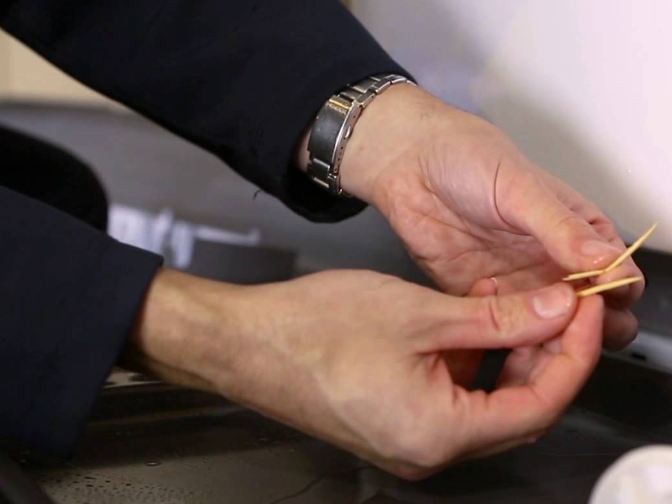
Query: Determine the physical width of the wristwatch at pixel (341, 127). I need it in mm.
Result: 18 millimetres.
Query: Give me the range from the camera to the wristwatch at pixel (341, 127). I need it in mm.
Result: 802 millimetres.
